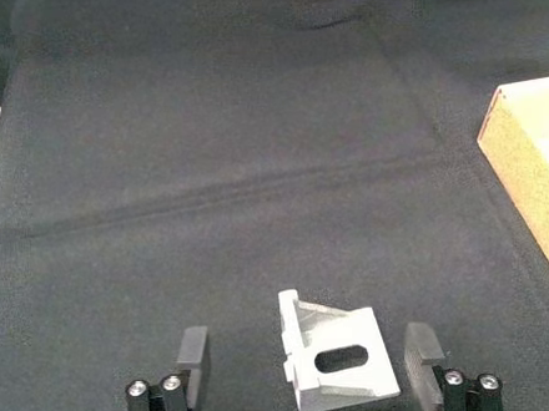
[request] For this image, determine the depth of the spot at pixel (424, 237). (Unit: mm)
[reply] 238
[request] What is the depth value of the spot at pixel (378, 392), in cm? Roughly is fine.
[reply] 19
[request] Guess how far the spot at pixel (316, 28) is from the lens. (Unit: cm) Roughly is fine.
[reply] 33
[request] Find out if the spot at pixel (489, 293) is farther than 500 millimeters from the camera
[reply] No.
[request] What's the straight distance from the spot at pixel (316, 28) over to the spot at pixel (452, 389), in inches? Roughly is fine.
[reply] 10
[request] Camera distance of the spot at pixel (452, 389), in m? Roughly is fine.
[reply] 0.13
